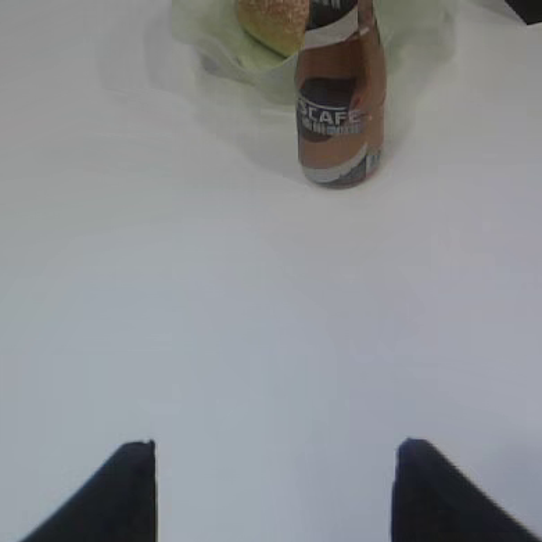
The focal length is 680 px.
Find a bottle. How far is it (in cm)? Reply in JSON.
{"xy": [341, 68], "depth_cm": 39.8}
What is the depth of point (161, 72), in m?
0.572
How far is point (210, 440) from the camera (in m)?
0.364
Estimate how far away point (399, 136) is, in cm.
49.6
